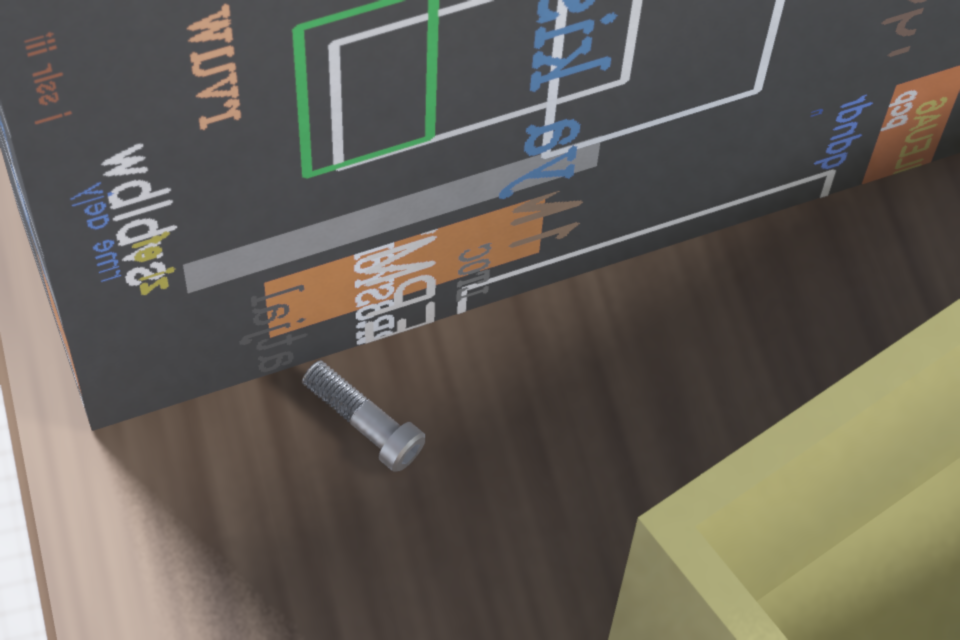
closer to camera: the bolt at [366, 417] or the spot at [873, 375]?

The spot at [873, 375]

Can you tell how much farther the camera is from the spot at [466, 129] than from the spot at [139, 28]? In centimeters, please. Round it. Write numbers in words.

Six centimetres

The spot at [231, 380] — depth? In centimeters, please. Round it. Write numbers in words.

Forty-five centimetres

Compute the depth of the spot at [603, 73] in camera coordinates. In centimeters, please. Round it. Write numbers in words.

Forty centimetres

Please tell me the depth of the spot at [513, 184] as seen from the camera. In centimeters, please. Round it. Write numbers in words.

Forty-two centimetres

